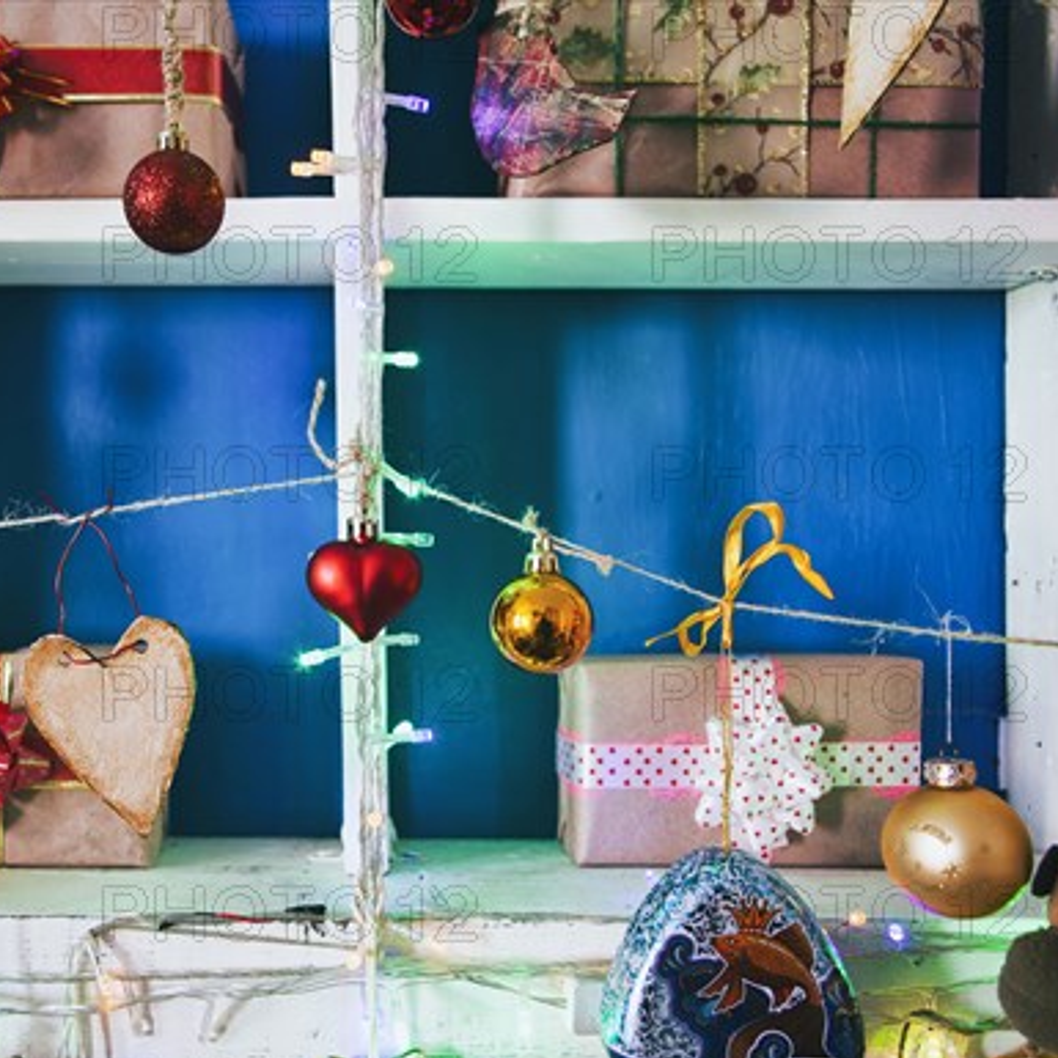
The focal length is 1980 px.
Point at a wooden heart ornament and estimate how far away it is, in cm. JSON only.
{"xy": [116, 713], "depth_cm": 87.4}
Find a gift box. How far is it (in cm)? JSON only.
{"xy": [773, 735], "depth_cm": 90.9}
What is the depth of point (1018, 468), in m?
1.00
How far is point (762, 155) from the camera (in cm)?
90.2
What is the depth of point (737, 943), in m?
0.78
